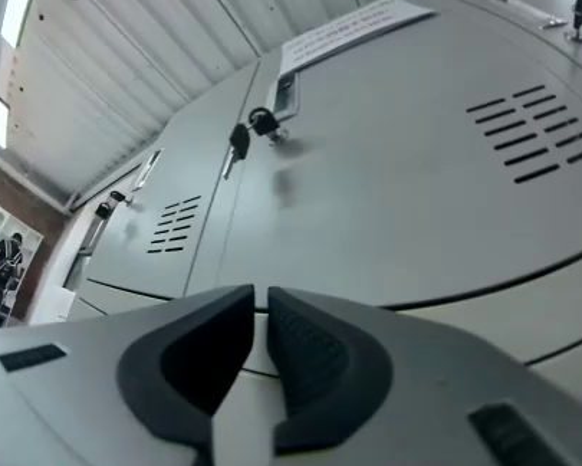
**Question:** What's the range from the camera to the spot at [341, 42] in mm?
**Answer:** 208

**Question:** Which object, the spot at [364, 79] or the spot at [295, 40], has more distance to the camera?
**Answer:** spot at [295, 40]

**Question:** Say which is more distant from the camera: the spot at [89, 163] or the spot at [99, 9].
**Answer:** spot at [89, 163]

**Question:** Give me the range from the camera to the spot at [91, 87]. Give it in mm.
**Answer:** 1169

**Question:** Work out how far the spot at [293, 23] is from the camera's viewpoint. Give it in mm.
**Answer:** 943

